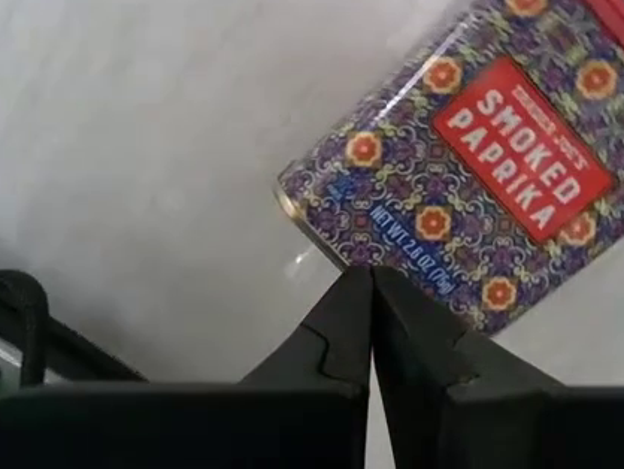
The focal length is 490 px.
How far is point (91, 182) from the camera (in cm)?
16.1
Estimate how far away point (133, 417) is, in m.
0.034
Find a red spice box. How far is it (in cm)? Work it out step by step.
Position in the image: (541, 127)
Endpoints: (415, 57), (587, 264)
Apparent size = sqrt((587 - 415)^2 + (264 - 57)^2) = 269 px
Physical size: about 5.6 cm
Depth = focal length * physical size / apparent size = 490 * 5.6 / 269 = 10.2 cm
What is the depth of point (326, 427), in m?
0.034
